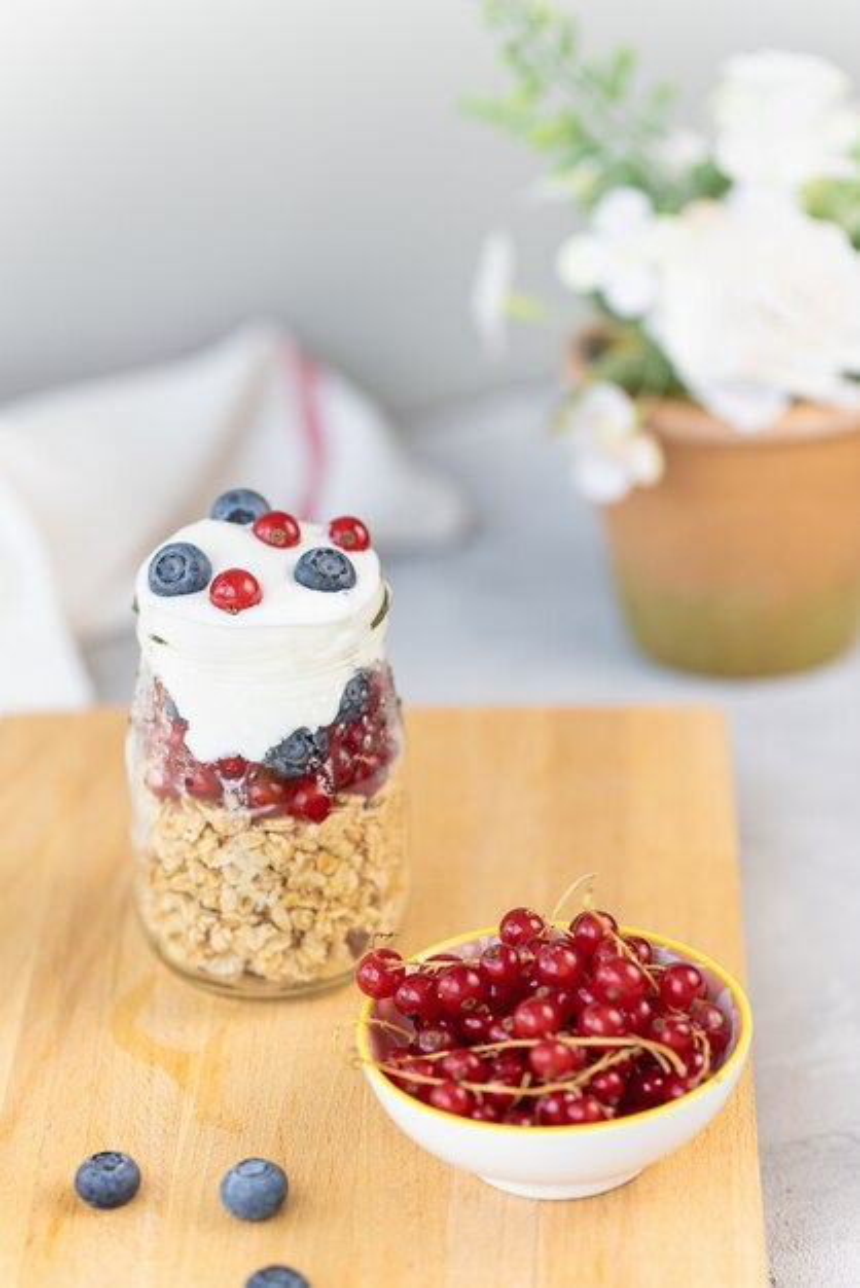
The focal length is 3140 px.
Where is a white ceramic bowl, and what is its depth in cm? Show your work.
Location: (577, 1142)
Edges: (400, 1126), (733, 1085)
Size in the image = √((733 - 400)² + (1126 - 1085)²) = 336 px
Real size ≈ 8.2 cm
Distance from the camera = focal length · real size / size in the image = 3140 · 8.2 / 336 = 76.6 cm
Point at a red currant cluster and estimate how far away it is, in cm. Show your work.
Location: (546, 1023)
Edges: (377, 1019), (731, 1027)
Size in the image = √((731 - 377)² + (1027 - 1019)²) = 354 px
Real size ≈ 8.8 cm
Distance from the camera = focal length · real size / size in the image = 3140 · 8.8 / 354 = 78.1 cm
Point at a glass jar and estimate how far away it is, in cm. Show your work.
Location: (268, 797)
Edges: (202, 525), (272, 994)
Size in the image = √((272 - 202)² + (994 - 525)²) = 474 px
Real size ≈ 12.8 cm
Distance from the camera = focal length · real size / size in the image = 3140 · 12.8 / 474 = 84.8 cm
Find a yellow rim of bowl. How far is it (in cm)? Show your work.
Location: (612, 1120)
Edges: (361, 1050), (751, 1025)
Size in the image = √((751 - 361)² + (1050 - 1025)²) = 391 px
Real size ≈ 9.8 cm
Distance from the camera = focal length · real size / size in the image = 3140 · 9.8 / 391 = 78.7 cm
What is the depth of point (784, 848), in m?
1.01
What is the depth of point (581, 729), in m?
1.02
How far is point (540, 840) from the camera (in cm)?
95.6
